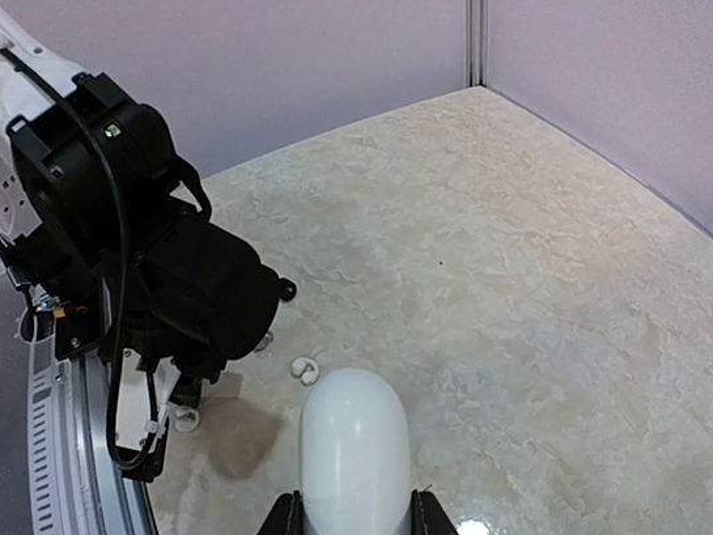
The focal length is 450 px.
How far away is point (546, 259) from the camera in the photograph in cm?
46.6

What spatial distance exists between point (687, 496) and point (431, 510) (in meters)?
0.349

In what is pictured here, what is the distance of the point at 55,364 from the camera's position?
437 millimetres

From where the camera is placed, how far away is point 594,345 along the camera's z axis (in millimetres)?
383

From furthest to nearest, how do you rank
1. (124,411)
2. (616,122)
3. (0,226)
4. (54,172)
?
(616,122)
(0,226)
(124,411)
(54,172)

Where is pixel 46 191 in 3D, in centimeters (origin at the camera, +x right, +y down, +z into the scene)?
(-15.4, -3.9, 18.3)

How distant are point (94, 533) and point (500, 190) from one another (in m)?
0.597

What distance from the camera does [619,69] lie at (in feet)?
1.697

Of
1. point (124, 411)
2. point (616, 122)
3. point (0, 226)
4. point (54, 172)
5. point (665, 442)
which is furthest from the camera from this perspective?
point (616, 122)

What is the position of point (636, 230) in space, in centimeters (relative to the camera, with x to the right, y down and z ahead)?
(34.8, -4.8, 48.1)

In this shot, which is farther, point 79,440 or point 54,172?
point 79,440

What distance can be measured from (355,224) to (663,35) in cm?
48.0

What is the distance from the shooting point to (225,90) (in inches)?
25.15

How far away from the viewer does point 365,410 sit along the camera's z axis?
3.53 inches

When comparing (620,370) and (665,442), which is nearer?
(665,442)

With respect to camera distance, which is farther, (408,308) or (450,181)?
(450,181)

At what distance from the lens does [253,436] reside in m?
0.362

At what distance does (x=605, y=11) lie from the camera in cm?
49.0

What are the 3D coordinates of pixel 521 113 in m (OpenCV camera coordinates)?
(0.283, -0.266, 0.703)

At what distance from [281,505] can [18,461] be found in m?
0.463

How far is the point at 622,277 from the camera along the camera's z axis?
435 mm

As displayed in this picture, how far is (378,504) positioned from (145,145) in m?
0.208

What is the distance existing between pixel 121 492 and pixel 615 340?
0.488 meters
